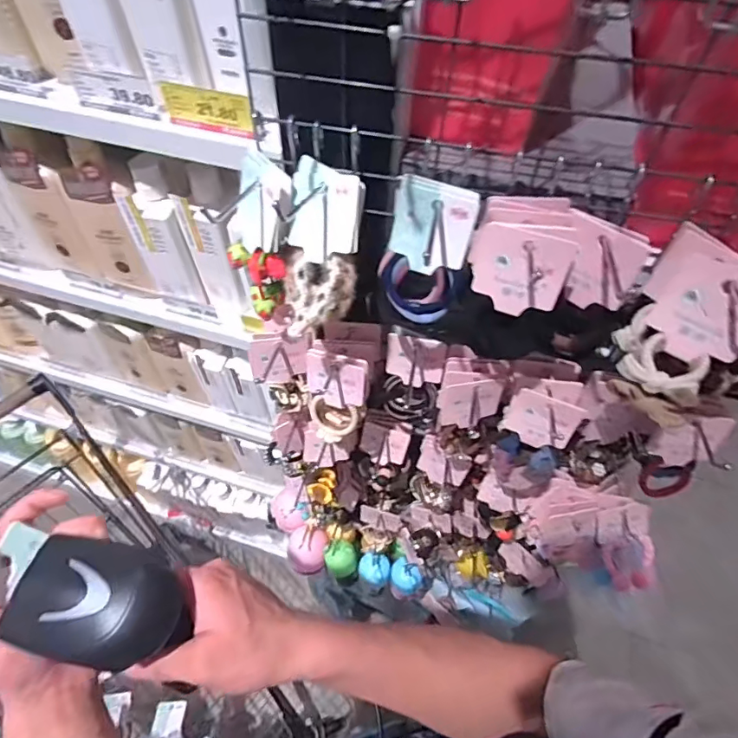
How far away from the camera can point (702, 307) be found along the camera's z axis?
0.295m

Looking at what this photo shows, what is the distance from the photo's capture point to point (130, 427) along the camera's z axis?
1.173 metres

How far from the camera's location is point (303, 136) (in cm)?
34.5

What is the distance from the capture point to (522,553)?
2.043ft

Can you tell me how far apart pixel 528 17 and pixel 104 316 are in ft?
2.507

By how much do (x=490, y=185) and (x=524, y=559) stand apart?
477 mm

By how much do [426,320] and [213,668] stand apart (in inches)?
10.73

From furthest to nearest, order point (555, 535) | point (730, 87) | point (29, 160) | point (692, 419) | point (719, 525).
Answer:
point (719, 525)
point (29, 160)
point (555, 535)
point (692, 419)
point (730, 87)

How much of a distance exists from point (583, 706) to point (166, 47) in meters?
0.623

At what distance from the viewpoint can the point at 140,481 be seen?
1293 millimetres

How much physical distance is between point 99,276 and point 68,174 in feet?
0.557

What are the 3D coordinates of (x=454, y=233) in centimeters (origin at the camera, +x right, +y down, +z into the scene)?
(6.0, -9.5, 33.9)

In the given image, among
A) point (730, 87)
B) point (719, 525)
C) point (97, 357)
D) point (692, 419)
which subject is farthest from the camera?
point (719, 525)

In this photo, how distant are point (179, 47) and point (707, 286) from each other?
1.496ft

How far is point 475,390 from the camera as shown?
0.421 m

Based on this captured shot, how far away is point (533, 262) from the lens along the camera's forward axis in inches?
12.12

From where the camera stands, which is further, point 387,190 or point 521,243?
point 387,190

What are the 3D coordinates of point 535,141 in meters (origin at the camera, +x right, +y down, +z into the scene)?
(0.132, -0.180, 0.385)

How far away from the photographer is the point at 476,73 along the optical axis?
33.8 centimetres

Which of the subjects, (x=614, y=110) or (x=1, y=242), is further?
(x=1, y=242)

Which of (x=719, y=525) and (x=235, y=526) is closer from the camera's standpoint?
(x=235, y=526)

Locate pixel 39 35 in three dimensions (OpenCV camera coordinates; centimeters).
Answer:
(-32.3, -32.7, 47.5)

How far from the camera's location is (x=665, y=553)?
1.721m
